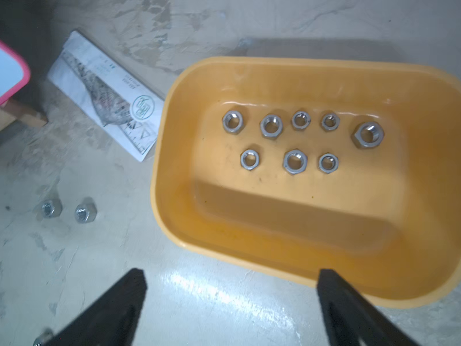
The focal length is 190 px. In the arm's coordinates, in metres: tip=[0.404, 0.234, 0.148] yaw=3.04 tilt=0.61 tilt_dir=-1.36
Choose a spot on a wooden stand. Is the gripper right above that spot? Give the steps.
Wooden stand: at (12, 111)
Where the gripper would land: (254, 235)
Error right in the picture ~ -0.323 m
Error up in the picture ~ 0.141 m
Picture right, in the arm's axes = (cos(yaw), sin(yaw)) = (cos(3.04), sin(3.04)) = (-0.995, 0.101)
Picture up, in the arm's axes = (-sin(yaw), cos(yaw)) = (-0.101, -0.995)
Move = error right * picture right + error up * picture up = -0.323 * (-0.995, 0.101) + 0.141 * (-0.101, -0.995) = (0.307, -0.173) m
Target = tip + move = (0.404, 0.234) + (0.307, -0.173) = (0.711, 0.061) m
Length of the move = sqrt(0.307**2 + (-0.173)**2) = 0.352 m
Lined up (within 0.02 m)? 0.352 >= 0.02, so no
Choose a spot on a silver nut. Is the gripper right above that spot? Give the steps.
Silver nut: at (368, 136)
Where the gripper would land: (254, 235)
Error right in the picture ~ 0.117 m
Error up in the picture ~ 0.097 m
Picture right, in the arm's axes = (cos(yaw), sin(yaw)) = (cos(3.04), sin(3.04)) = (-0.995, 0.101)
Picture up, in the arm's axes = (-sin(yaw), cos(yaw)) = (-0.101, -0.995)
Move = error right * picture right + error up * picture up = 0.117 * (-0.995, 0.101) + 0.097 * (-0.101, -0.995) = (-0.126, -0.085) m
Target = tip + move = (0.404, 0.234) + (-0.126, -0.085) = (0.278, 0.149) m
Length of the move = sqrt((-0.126)**2 + (-0.085)**2) = 0.152 m
Lined up (within 0.02 m)? 0.152 >= 0.02, so no
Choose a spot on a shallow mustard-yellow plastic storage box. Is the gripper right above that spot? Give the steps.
Shallow mustard-yellow plastic storage box: at (381, 220)
Where the gripper would land: (254, 235)
Error right in the picture ~ 0.127 m
Error up in the picture ~ 0.018 m
Picture right, in the arm's axes = (cos(yaw), sin(yaw)) = (cos(3.04), sin(3.04)) = (-0.995, 0.101)
Picture up, in the arm's axes = (-sin(yaw), cos(yaw)) = (-0.101, -0.995)
Move = error right * picture right + error up * picture up = 0.127 * (-0.995, 0.101) + 0.018 * (-0.101, -0.995) = (-0.128, -0.005) m
Target = tip + move = (0.404, 0.234) + (-0.128, -0.005) = (0.276, 0.229) m
Length of the move = sqrt((-0.128)**2 + (-0.005)**2) = 0.128 m
Lined up (within 0.02 m)? 0.128 >= 0.02, so no
